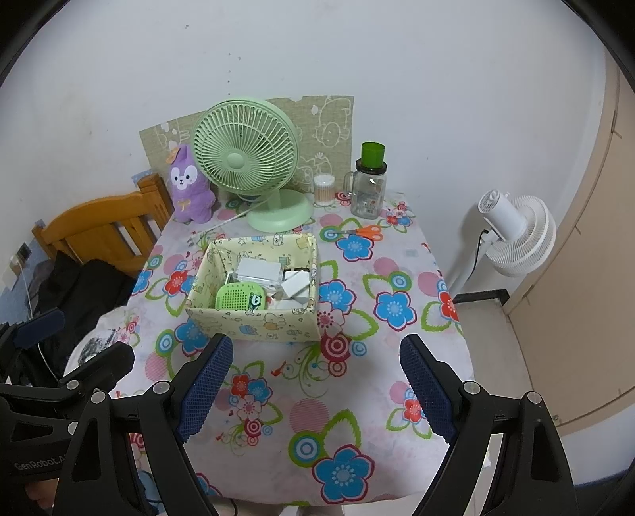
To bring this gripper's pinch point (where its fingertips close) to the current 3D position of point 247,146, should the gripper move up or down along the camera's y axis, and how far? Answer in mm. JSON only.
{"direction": "up", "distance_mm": 249}

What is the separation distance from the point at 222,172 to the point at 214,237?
8.08 inches

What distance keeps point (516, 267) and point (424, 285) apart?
377mm

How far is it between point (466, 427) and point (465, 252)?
102.5 centimetres

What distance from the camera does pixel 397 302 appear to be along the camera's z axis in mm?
430

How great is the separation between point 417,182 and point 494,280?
870mm

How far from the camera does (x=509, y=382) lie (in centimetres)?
88.9

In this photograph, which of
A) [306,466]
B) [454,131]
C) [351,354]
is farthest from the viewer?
[454,131]

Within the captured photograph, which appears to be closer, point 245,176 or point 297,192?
point 245,176

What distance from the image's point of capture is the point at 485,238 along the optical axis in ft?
2.038

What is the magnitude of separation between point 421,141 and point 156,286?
0.770 metres

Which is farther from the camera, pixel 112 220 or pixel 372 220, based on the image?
pixel 112 220

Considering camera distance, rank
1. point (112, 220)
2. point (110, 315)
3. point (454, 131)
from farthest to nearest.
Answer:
point (112, 220) → point (110, 315) → point (454, 131)

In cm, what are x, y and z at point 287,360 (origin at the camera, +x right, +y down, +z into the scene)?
(-4.4, 14.1, 36.9)

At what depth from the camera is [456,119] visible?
0.495 m

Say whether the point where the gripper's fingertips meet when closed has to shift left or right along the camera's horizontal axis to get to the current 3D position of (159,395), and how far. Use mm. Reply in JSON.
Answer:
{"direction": "left", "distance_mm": 56}

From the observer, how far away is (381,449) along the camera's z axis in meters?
0.268

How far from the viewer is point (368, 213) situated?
568 mm

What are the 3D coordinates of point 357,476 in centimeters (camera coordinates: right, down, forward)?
(5.7, 28.1, 24.4)

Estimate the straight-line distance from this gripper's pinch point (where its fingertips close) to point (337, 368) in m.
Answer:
0.256

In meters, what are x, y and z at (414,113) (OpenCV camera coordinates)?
(0.259, -0.411, 0.501)

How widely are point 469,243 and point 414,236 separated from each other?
496 mm

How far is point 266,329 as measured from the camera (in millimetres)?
346

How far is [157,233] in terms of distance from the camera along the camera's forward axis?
0.747 m

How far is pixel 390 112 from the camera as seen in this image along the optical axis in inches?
19.84

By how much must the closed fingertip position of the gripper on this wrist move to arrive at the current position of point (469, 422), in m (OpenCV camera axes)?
(0.046, 0.010, -0.076)

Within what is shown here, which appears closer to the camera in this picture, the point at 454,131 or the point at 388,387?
the point at 388,387
